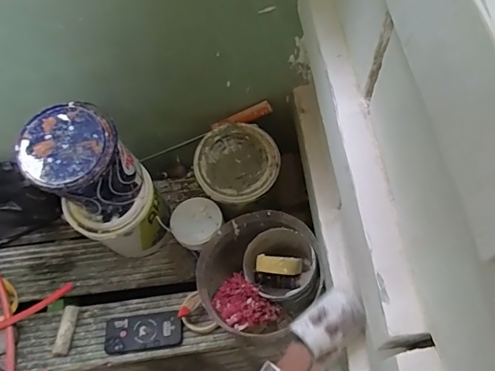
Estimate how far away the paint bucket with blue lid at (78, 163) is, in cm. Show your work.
Edge pixels: (23, 127), (139, 192)
Actual size: about 24.4 cm
Apparent size = sqrt((139 - 23)^2 + (192 - 127)^2) = 133 px
Focal length: about 420 px
Distance from the camera = focal length * actual size / apparent size = 420 * 24.4 / 133 = 77.1 cm
